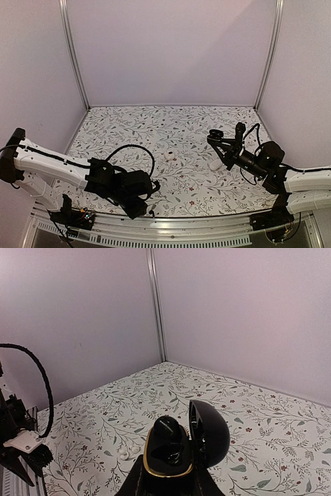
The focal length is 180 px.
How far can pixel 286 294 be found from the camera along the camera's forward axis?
42.4 cm

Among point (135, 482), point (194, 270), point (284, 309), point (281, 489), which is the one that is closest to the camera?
point (135, 482)

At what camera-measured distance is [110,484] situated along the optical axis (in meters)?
0.294

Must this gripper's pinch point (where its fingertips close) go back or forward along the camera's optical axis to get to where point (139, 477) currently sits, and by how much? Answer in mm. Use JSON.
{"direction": "back", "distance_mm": 23}

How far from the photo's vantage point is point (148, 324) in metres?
0.927

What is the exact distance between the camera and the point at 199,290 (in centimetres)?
68.4

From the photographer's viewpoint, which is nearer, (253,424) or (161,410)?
(253,424)

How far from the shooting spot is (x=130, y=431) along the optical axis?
456 millimetres

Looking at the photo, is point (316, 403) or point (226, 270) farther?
point (226, 270)

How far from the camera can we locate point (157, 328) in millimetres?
962

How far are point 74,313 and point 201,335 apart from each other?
57.1cm

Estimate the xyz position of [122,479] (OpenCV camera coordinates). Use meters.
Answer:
(-0.088, 0.222, 0.306)

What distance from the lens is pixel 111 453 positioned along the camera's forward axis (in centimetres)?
37.9

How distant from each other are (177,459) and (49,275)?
0.819m

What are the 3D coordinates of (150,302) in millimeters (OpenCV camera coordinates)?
(-83, -375, 906)

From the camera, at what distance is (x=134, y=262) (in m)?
0.787

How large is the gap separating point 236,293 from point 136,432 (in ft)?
1.868

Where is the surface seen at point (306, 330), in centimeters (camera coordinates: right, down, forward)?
(43.0, -12.5, 41.1)

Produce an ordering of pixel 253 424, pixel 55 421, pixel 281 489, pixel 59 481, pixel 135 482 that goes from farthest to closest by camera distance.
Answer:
pixel 55 421, pixel 253 424, pixel 59 481, pixel 281 489, pixel 135 482

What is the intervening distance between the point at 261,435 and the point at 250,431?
0.030 metres

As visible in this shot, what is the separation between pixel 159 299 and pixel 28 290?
65.2 cm

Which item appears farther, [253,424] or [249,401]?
[249,401]

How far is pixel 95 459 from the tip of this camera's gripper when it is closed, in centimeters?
35.5

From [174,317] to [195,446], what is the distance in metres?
0.832

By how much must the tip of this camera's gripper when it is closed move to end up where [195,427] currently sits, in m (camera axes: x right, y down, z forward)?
(0.015, -0.020, 0.003)

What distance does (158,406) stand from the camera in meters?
0.561

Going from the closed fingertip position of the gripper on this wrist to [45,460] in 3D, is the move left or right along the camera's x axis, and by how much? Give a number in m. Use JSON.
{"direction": "left", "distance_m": 0.188}
